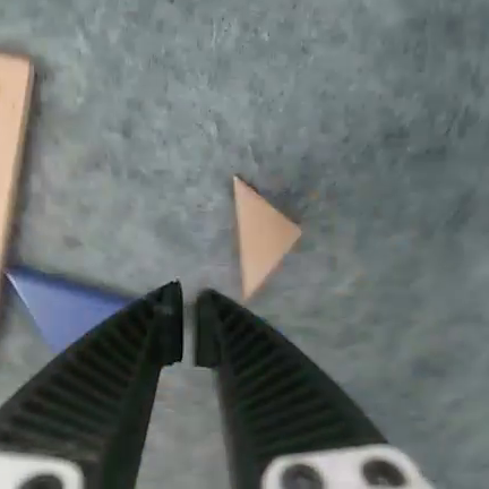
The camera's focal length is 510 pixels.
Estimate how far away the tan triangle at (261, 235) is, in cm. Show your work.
Physical size ≈ 2.5 cm
Opposite edges: (238, 237), (301, 232)
Apparent size = sqrt((301 - 238)^2 + (237 - 232)^2) = 63 px
Depth = focal length * physical size / apparent size = 510 * 2.5 / 63 = 20.2 cm
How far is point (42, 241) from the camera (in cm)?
19.6
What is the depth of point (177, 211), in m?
0.200
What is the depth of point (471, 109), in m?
0.209
